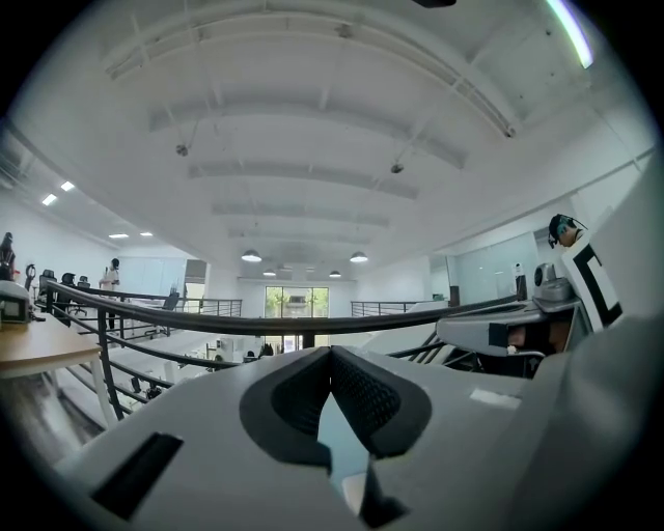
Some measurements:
How far back from the lens is the black railing seen at column 259, row 320? Reply in plain English. -> 2.2 feet or so.
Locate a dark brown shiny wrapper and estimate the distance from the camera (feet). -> I can't answer that: there isn't a dark brown shiny wrapper in the photo.
